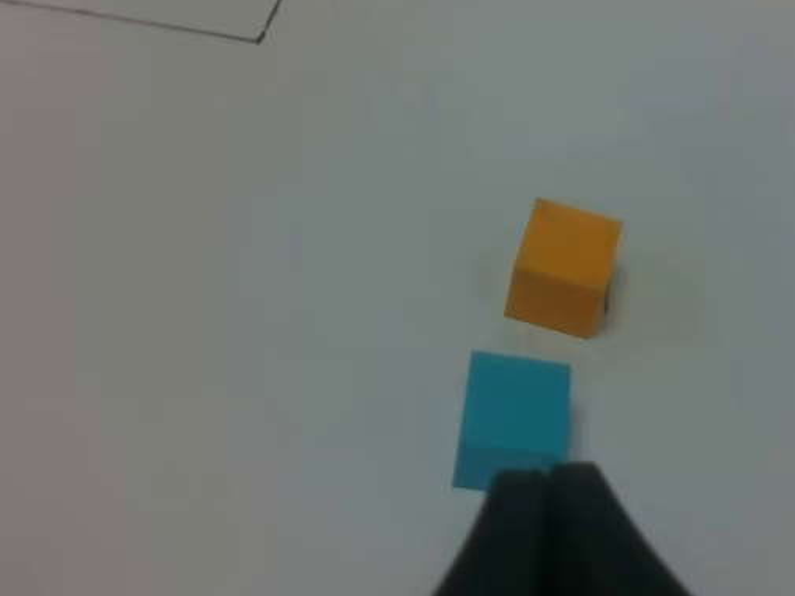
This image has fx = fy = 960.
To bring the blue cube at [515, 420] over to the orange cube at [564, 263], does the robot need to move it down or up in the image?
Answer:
up
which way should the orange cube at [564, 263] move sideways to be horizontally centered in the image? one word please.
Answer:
left
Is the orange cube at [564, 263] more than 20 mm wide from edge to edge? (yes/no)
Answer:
yes
